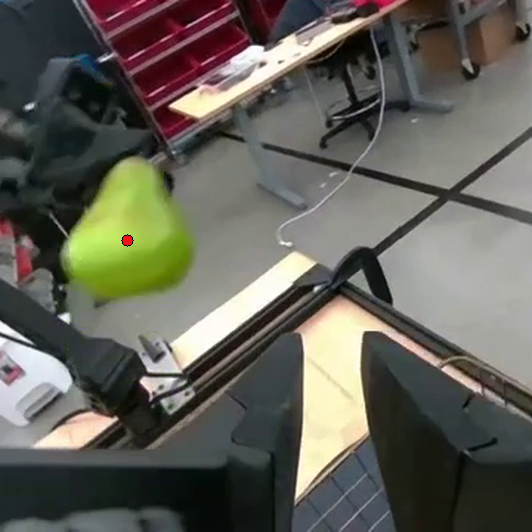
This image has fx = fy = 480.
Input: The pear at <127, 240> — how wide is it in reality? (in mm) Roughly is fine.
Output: about 73 mm
